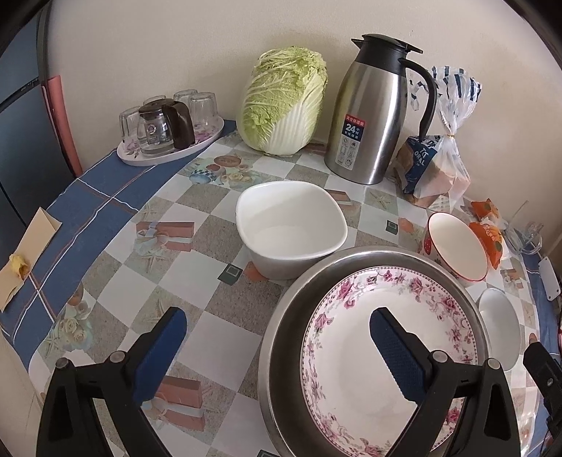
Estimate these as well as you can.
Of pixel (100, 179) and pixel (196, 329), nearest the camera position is pixel (196, 329).
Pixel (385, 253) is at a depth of 8.2 inches.
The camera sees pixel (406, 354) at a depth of 2.7 inches.
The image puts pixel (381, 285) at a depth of 7.9 inches.
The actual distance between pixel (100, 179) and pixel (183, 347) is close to 16.1 inches.
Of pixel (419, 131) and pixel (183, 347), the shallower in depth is pixel (183, 347).
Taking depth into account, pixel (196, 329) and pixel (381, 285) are 7.5 inches apart.
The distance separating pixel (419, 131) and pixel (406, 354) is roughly 13.8 inches.
